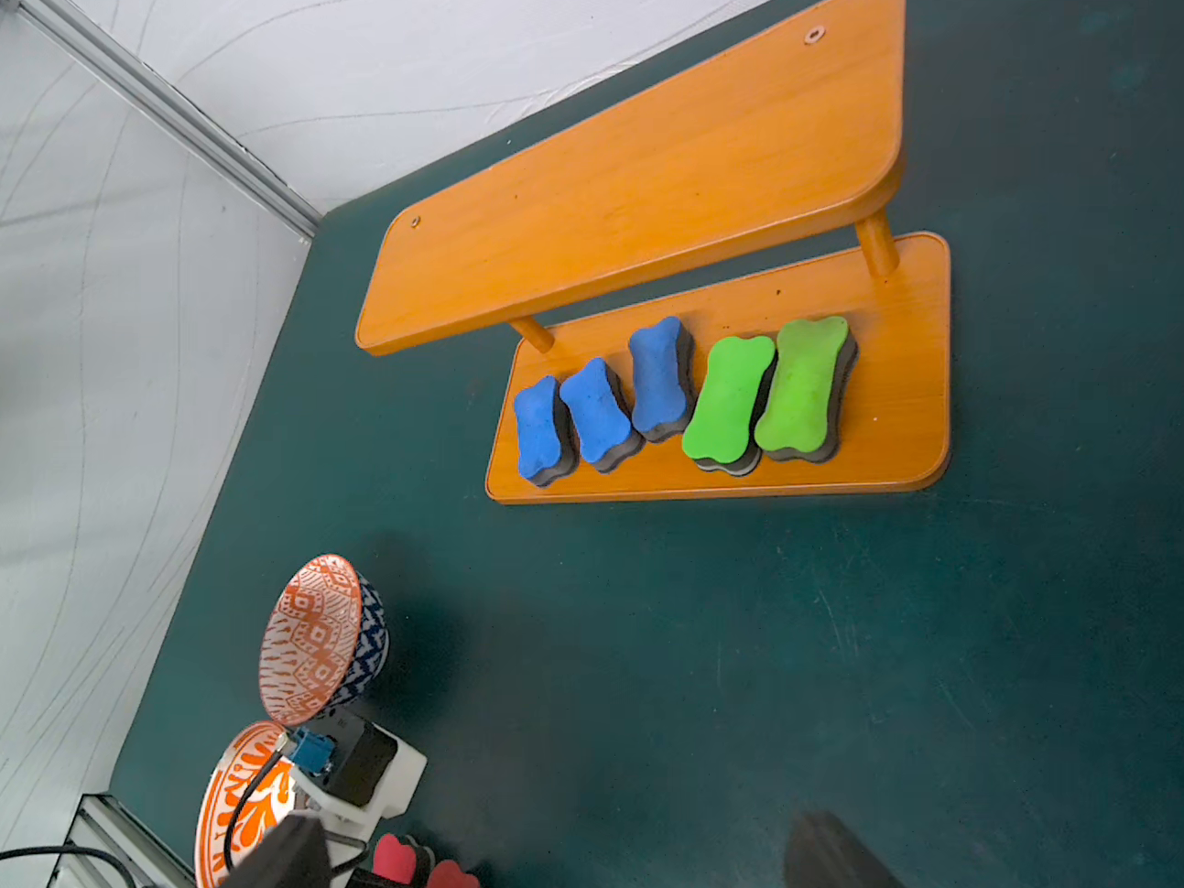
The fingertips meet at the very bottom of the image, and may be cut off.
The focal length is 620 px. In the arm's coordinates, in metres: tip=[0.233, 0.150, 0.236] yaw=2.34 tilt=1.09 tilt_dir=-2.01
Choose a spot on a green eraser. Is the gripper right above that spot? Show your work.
Green eraser: pixel (818, 351)
Going straight down, the gripper lands at: (858, 880)
Error right in the image ≈ 0.040 m (measured in the arm's xy plane; from this camera angle, the point appears left of the landing spot)
Error up in the image ≈ 0.226 m
Image right, in the arm's axes = (cos(yaw), sin(yaw)) = (cos(2.34), sin(2.34)) = (-0.696, 0.718)
Image up, in the arm's axes = (-sin(yaw), cos(yaw)) = (-0.718, -0.696)
Move = error right * image right + error up * image up = 0.040 * (-0.696, 0.718) + 0.226 * (-0.718, -0.696) = (-0.190, -0.129) m
New position = tip + move = (0.233, 0.150) + (-0.190, -0.129) = (0.043, 0.021) m
Distance to move = sqrt((-0.190)^2 + (-0.129)^2) = 0.230 m
Lined up (within 0.02 m)? 0.230 >= 0.02, so no
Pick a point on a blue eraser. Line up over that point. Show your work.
Blue eraser: pixel (659, 343)
Going straight down, the gripper lands at: (858, 880)
Error right in the image ≈ -0.042 m
Error up in the image ≈ 0.270 m
Image right, in the arm's axes = (cos(yaw), sin(yaw)) = (cos(2.34), sin(2.34)) = (-0.696, 0.718)
Image up, in the arm's axes = (-sin(yaw), cos(yaw)) = (-0.718, -0.696)
Move = error right * image right + error up * image up = -0.042 * (-0.696, 0.718) + 0.270 * (-0.718, -0.696) = (-0.165, -0.218) m
New position = tip + move = (0.233, 0.150) + (-0.165, -0.218) = (0.068, -0.068) m
Distance to move = sqrt((-0.165)^2 + (-0.218)^2) = 0.273 m
Lined up to begin with (within 0.02 m)? 0.273 >= 0.02, so no
